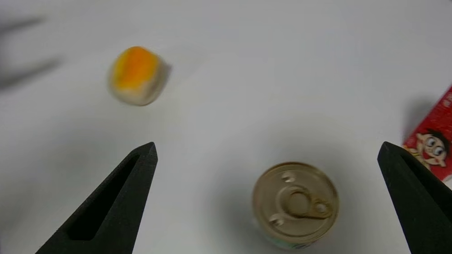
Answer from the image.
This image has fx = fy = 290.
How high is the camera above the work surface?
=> About 9.7 in.
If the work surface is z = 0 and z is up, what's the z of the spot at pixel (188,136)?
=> About 0.0 in.
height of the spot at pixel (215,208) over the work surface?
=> About 0.0 in.
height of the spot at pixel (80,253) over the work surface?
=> About 7.0 in.
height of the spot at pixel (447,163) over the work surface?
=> About 1.2 in.
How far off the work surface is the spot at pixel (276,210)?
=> About 1.4 in.
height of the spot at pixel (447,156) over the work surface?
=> About 1.4 in.
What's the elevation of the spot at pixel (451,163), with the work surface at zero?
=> About 1.3 in.
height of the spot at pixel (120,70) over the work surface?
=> About 1.2 in.
